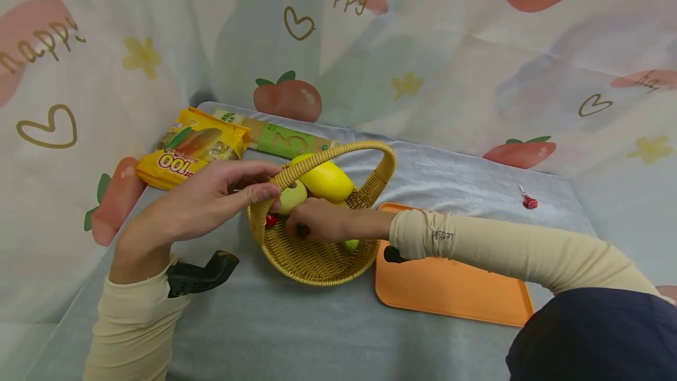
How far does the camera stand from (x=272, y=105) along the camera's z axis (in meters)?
0.59

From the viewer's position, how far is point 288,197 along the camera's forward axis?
0.42 m

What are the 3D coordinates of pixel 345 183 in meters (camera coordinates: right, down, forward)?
(0.033, -0.014, 0.442)

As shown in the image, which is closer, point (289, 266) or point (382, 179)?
point (382, 179)

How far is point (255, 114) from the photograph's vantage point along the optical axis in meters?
0.60

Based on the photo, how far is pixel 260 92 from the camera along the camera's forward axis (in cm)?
56.7

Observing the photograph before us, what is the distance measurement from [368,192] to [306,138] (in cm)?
22.1

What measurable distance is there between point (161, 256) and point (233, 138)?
11.50 inches

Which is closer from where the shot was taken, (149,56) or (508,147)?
(149,56)

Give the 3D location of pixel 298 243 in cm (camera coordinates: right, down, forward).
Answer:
(-4.8, 10.4, 45.2)

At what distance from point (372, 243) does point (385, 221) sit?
0.14m

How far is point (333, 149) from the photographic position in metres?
0.25

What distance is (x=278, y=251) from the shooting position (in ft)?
1.43

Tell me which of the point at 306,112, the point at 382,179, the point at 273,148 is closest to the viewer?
the point at 382,179

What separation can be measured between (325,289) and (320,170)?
220 millimetres

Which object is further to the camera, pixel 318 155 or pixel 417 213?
pixel 417 213

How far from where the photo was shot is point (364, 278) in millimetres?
441

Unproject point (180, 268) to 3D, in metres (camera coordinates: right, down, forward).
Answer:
(-0.144, 0.085, 0.252)

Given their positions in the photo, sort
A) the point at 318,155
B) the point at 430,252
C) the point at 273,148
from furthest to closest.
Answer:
the point at 273,148, the point at 430,252, the point at 318,155

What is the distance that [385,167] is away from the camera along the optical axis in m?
0.36

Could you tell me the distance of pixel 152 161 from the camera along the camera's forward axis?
430 mm

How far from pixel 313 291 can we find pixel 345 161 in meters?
0.31

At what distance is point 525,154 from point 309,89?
581 mm
